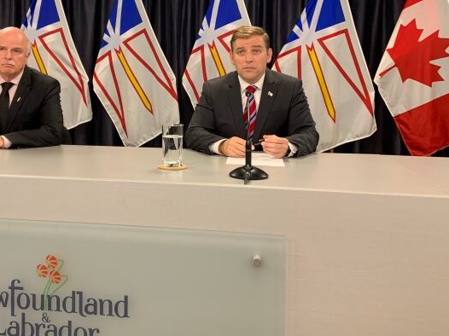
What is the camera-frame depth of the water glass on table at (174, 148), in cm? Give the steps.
Opposite edges: (172, 123), (172, 169)
True span parallel to the image plane ~ 15.3 cm
Span in the image = 169 - 123 = 46 px
Focal length ~ 500 px
Depth = focal length * true span / span in the image = 500 * 15.3 / 46 = 166.3 cm
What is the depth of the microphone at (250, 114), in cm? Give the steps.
Opposite edges: (247, 87), (261, 180)
True span parallel to the image plane ~ 28.0 cm
Span in the image = sqrt((261 - 247)**2 + (180 - 87)**2) = 94 px
Depth = focal length * true span / span in the image = 500 * 28.0 / 94 = 148.9 cm
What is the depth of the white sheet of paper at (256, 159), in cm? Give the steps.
Opposite edges: (226, 158), (284, 161)
True span parallel to the image plane ~ 21.5 cm
Span in the image = sqrt((284 - 226)**2 + (161 - 158)**2) = 58 px
Depth = focal length * true span / span in the image = 500 * 21.5 / 58 = 185.3 cm
